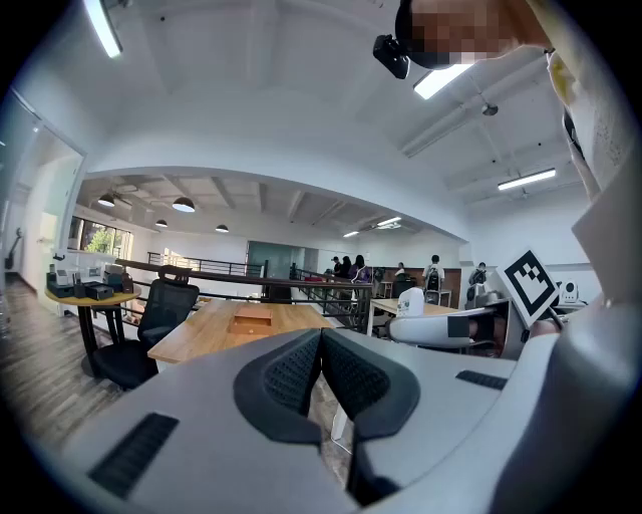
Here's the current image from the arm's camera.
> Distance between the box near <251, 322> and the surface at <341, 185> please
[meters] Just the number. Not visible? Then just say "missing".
2.36
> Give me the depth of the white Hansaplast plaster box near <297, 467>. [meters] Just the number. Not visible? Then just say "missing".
missing
